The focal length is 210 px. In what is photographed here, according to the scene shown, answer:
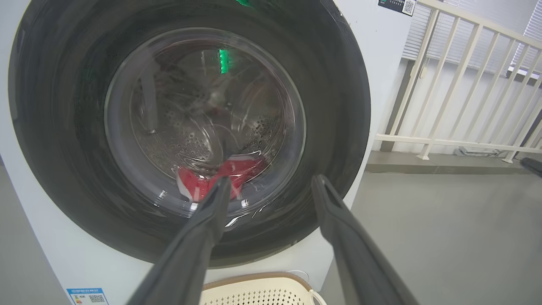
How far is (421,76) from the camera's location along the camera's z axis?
1448mm

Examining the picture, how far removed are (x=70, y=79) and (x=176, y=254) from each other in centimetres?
30.6

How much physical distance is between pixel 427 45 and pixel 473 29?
0.976ft

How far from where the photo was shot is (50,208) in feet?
1.050

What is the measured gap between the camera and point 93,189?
0.985ft

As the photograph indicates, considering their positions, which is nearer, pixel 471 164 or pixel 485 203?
pixel 485 203

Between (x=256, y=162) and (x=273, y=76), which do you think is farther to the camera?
(x=256, y=162)

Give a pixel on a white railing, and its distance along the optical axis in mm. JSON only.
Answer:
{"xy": [457, 85], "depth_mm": 1428}

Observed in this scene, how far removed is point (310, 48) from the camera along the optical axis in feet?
0.901

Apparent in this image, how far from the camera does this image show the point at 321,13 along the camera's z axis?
0.247m

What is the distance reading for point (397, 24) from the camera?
12.47 inches

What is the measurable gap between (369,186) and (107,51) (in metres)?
1.386

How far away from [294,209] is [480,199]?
1.639 meters

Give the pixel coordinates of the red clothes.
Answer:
[211,179]

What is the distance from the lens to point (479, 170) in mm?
1675

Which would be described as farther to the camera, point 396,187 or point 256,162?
point 396,187

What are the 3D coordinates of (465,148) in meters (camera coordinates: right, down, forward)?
(1.703, -0.139, 1.752)

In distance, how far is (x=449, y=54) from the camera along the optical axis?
1.343 metres

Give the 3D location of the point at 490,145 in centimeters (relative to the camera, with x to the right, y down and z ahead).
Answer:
(190.8, -16.1, 171.4)
